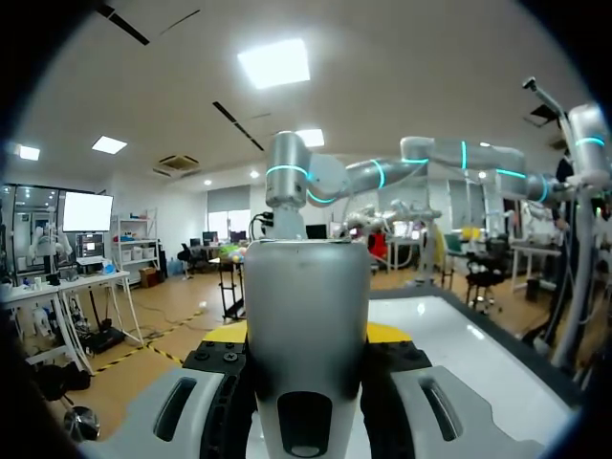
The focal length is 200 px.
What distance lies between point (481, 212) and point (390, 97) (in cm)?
383.7

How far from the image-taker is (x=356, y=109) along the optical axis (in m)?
2.302

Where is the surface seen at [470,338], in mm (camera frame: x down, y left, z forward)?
(247, -388, 330)

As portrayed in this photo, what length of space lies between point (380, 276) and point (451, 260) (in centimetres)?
180.1

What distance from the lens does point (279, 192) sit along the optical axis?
1.398 feet

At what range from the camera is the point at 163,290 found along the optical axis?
10.080ft

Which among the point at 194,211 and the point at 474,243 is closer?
the point at 474,243

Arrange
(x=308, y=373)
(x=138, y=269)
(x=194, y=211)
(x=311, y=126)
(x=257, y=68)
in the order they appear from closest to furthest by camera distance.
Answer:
(x=308, y=373) < (x=257, y=68) < (x=311, y=126) < (x=138, y=269) < (x=194, y=211)

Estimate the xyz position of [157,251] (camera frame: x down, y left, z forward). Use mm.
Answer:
(339, 3595, 3747)

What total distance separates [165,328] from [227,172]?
12.015 feet

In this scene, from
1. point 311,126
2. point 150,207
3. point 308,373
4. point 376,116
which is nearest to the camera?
point 308,373

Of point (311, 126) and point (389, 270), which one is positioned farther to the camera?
point (389, 270)

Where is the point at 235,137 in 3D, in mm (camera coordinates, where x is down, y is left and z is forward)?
(-1617, 1223, 2856)

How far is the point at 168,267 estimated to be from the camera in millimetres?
4277

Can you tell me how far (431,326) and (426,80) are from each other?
2434 mm

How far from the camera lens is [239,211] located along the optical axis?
204.53 inches

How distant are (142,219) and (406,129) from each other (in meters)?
5.531

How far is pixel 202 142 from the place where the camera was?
9.040 feet

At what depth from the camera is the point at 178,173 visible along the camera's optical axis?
12.822 feet

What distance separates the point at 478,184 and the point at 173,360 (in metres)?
6.334

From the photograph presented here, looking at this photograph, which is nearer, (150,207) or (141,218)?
(141,218)

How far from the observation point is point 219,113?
2.082 m

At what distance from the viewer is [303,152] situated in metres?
0.459
